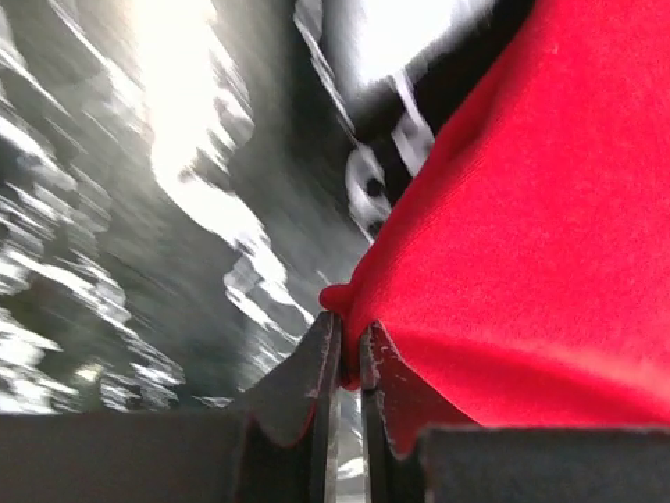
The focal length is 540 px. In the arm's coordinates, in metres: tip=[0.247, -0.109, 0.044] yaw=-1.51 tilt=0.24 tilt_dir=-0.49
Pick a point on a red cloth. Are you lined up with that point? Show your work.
Red cloth: pixel (584, 264)
Spot straight below the gripper: (339, 247)
Error right in the picture ≈ 0.073 m
Error up in the picture ≈ 0.005 m (measured in the arm's xy plane; from this camera angle, the point appears below the landing spot)
Picture right, in the arm's axes = (cos(yaw), sin(yaw)) = (cos(-1.51), sin(-1.51)) = (0.061, -0.998)
Picture up, in the arm's axes = (-sin(yaw), cos(yaw)) = (0.998, 0.061)
Move = error right × picture right + error up × picture up = 0.073 × (0.061, -0.998) + 0.005 × (0.998, 0.061) = (0.009, -0.073) m
Goal = tip + move = (0.247, -0.109) + (0.009, -0.073) = (0.256, -0.182) m
Distance to move = √(0.009² + (-0.073)²) = 0.074 m
Lined up (within 0.02 m)? 0.074 ≥ 0.02, so no
